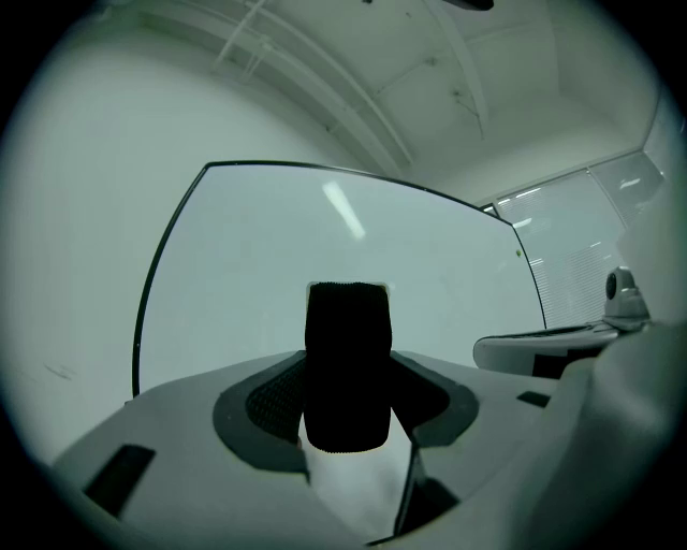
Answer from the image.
From where the picture was taken, the eraser at pixel (346,365) is about 8.3 cm away.
The image puts the surface at (393,339) at a depth of 24.9 cm.
From where the picture was taken, the surface at (334,174) is about 36.5 cm away.
Taking depth into account, the whiteboard at pixel (429,269) and the eraser at pixel (346,365) are 30.2 cm apart.
The camera's distance to the whiteboard at pixel (429,269) comes out to 31.9 cm.
